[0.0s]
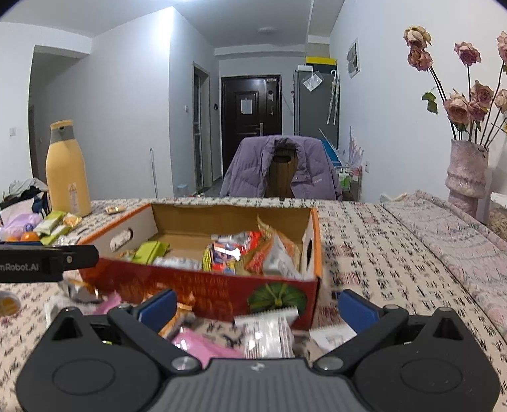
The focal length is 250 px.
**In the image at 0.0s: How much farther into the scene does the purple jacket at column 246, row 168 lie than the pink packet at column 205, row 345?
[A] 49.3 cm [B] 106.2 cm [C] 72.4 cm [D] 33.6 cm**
[B]

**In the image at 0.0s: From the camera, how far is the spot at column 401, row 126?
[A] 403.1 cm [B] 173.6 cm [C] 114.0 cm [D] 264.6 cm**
[C]

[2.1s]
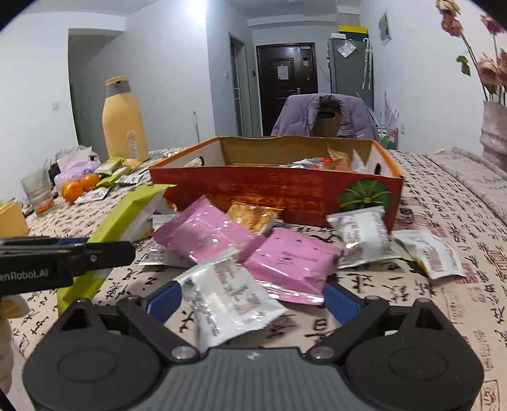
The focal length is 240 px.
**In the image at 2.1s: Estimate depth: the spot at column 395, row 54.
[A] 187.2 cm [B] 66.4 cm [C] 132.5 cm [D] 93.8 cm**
[C]

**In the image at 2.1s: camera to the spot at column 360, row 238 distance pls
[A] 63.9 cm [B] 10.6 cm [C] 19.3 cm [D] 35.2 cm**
[C]

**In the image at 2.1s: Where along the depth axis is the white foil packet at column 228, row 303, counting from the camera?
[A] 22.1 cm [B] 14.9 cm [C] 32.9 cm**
[B]

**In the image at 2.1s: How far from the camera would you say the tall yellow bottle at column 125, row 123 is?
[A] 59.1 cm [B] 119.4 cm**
[A]

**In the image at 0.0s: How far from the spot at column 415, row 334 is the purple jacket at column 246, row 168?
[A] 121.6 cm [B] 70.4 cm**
[A]

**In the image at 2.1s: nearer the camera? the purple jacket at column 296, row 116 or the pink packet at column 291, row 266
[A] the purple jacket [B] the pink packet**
[B]

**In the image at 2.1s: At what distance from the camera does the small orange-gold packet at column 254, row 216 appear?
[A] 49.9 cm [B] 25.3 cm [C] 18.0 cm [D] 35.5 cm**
[B]

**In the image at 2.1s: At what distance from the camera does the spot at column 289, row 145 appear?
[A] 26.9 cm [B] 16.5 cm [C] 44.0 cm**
[C]

